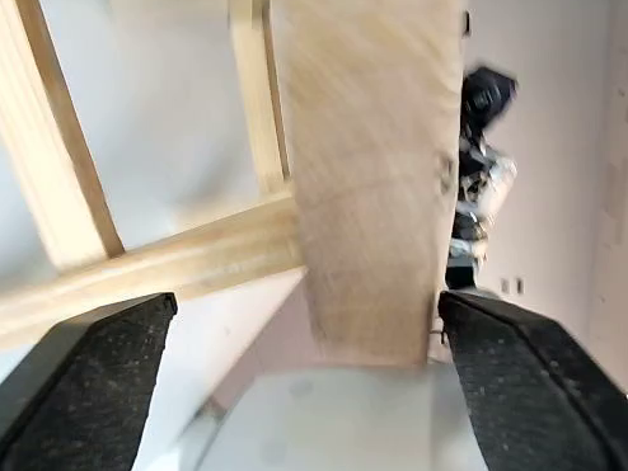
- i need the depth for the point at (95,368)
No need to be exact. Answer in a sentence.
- The point at (95,368) is at a depth of 0.06 m.
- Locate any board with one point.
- (366,177)
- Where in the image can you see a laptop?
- I can't answer that: there isn't a laptop in the photo.
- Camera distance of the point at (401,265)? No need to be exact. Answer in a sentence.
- The distance between the camera and the point at (401,265) comes out to 0.09 m.
